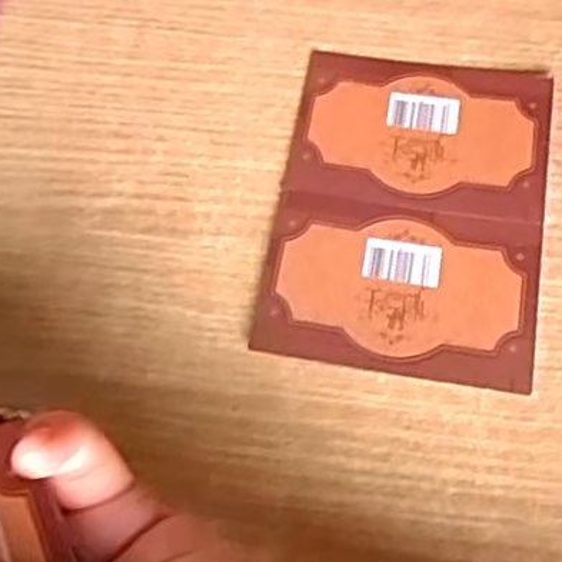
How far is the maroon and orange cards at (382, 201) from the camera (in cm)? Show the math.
Edge pixels: (416, 62), (388, 373)
Real size ≈ 9.9 cm
Size in the image = √((416 - 388)² + (373 - 62)²) = 312 px
Focal length ≈ 860 px
Distance = focal length · real size / size in the image = 860 · 9.9 / 312 = 27.3 cm
